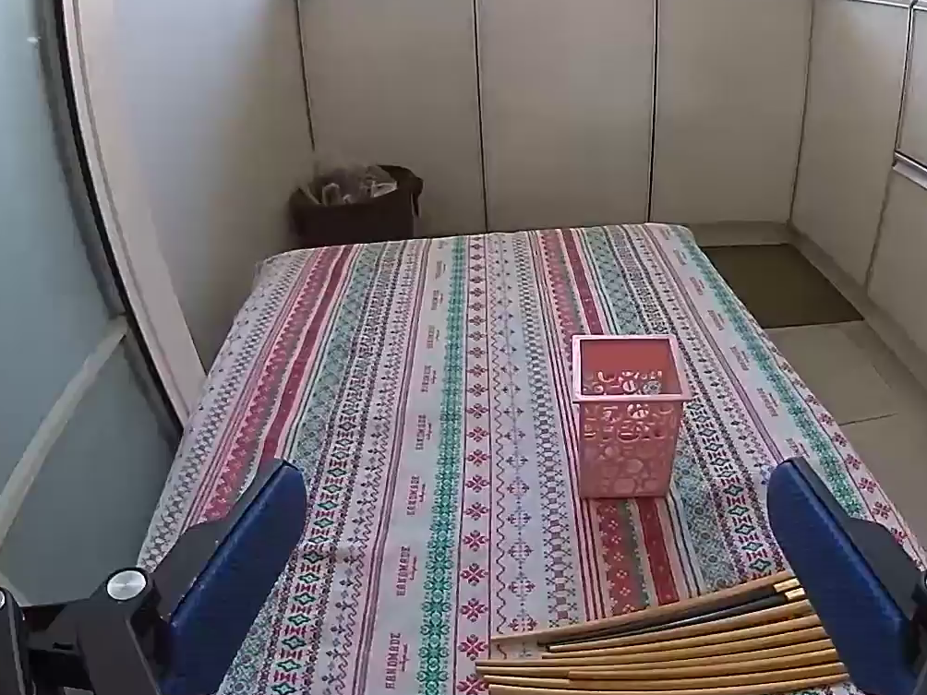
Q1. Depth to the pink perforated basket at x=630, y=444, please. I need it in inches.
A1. Roughly 15.3 inches

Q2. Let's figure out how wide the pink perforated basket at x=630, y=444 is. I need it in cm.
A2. Roughly 7.1 centimeters

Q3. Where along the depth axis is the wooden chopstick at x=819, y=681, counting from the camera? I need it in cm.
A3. Roughly 26.5 centimeters

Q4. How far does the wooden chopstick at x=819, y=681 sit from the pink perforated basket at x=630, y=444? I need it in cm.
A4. Roughly 21.3 centimeters

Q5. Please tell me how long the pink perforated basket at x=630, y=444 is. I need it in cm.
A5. Roughly 12.4 centimeters

